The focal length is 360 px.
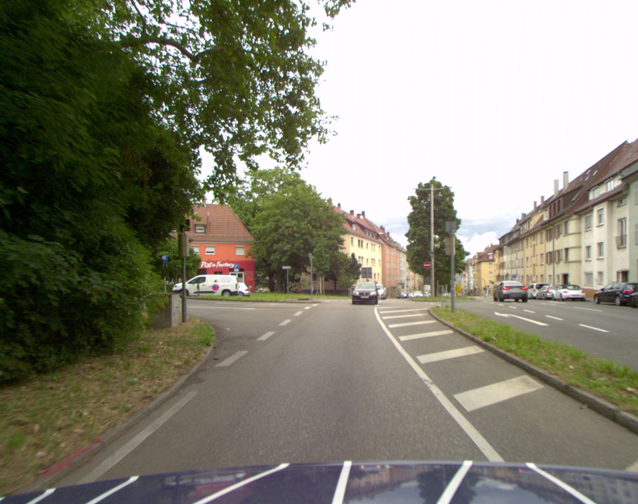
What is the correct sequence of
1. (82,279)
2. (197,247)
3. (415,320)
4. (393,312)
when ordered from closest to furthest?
(82,279) < (415,320) < (393,312) < (197,247)

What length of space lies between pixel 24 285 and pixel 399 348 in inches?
287

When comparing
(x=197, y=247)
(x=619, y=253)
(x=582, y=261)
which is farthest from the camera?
(x=197, y=247)

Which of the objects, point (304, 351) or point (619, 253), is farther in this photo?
point (619, 253)

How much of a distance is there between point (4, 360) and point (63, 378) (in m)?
1.39

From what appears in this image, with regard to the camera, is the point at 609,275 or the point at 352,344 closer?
the point at 352,344

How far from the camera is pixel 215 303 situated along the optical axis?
74.8ft

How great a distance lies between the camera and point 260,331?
12144 mm

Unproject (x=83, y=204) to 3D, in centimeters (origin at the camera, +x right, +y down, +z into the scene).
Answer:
(-438, -85, 718)

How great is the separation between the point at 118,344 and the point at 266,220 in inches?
1475

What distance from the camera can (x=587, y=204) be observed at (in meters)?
35.6

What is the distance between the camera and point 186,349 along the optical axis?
805cm

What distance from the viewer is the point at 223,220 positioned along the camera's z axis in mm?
47258

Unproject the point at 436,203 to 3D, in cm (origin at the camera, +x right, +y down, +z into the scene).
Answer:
(1131, -455, 3359)

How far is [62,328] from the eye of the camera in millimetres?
6008

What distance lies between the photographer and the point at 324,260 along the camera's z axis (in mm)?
38062

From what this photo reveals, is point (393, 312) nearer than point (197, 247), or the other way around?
point (393, 312)

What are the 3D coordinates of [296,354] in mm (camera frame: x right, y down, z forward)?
(-480, 2335, 7932)

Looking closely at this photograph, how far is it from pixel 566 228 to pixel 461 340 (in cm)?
3817

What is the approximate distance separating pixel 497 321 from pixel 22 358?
14.2 metres

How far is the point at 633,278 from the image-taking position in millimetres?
25480

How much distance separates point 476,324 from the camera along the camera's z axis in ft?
38.0

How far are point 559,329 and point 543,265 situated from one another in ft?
142
